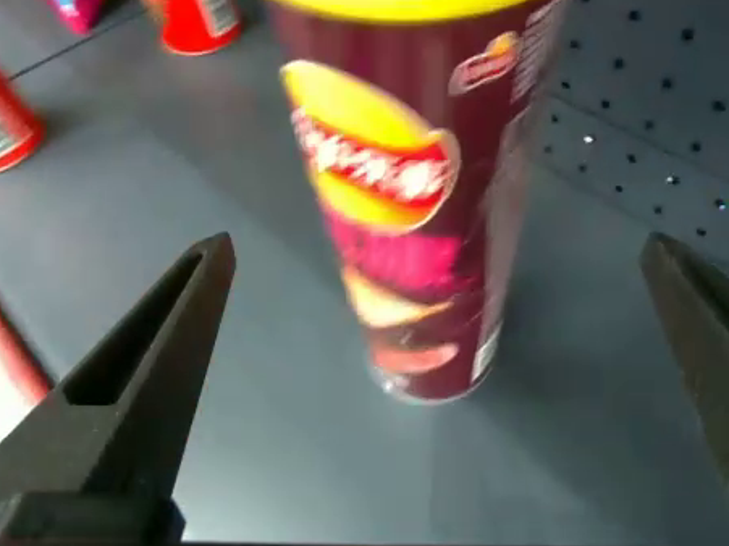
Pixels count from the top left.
**Question:** Quick one: depth of point 687,133?
**Answer:** 255 millimeters from the camera.

**Question:** How far back from the lens is point 613,25?
**Answer:** Point 613,25 sits about 254 millimeters away.

**Question:** What depth does the camera see point 427,390 at?
**Answer:** Close to 237 millimeters.

**Question:** Point 537,10 and point 652,462: which one is nearer to the camera?
**Answer:** Should be point 537,10.

**Question:** For this photo, is point 479,152 or point 37,378 closer to the camera?
**Answer:** Closer: point 479,152

**Question:** How far do you reckon point 479,152 is from point 687,133?
**Answer:** Somewhere around 201 millimeters.

